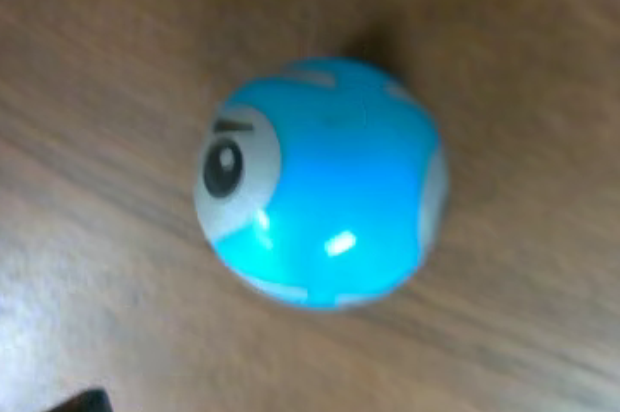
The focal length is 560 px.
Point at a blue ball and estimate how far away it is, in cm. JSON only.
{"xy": [323, 165], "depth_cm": 11.5}
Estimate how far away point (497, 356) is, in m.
0.183
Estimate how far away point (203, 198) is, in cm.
12.2
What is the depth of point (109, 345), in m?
0.199
